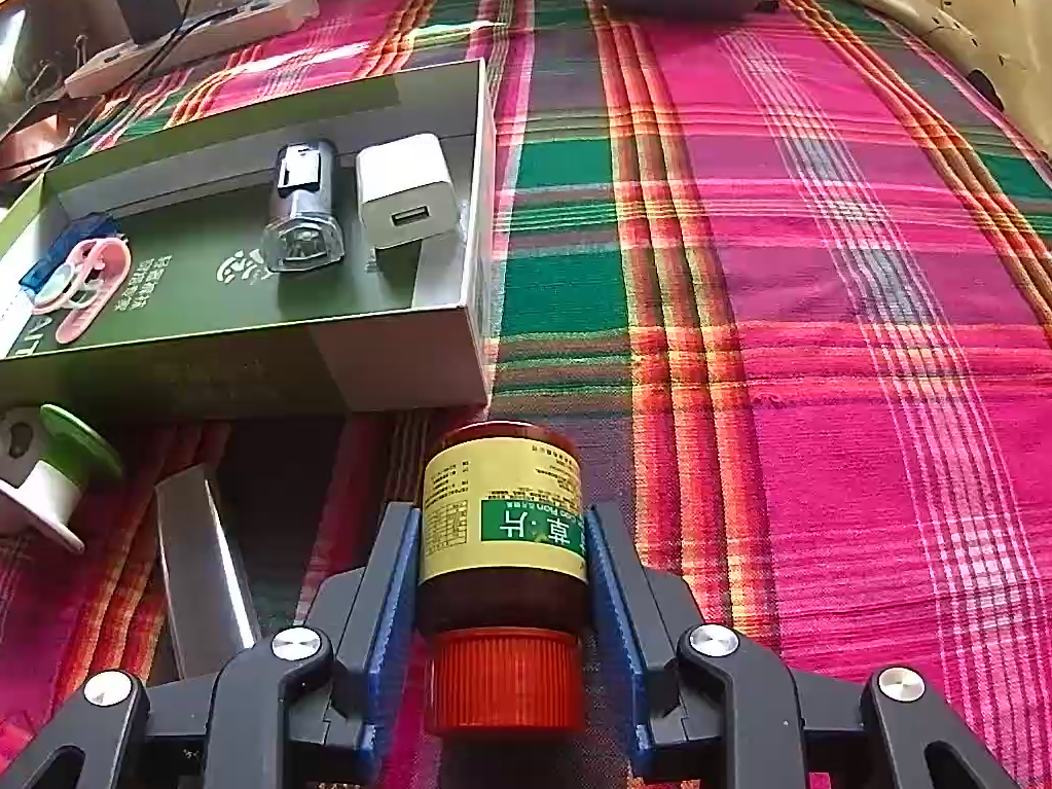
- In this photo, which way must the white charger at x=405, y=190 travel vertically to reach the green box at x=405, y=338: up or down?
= down
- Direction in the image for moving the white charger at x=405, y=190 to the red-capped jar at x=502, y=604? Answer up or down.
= down
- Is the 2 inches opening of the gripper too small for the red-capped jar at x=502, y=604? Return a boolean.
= False
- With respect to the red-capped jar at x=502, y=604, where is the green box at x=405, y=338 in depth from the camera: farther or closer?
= farther
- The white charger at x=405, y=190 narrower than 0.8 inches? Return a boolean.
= False
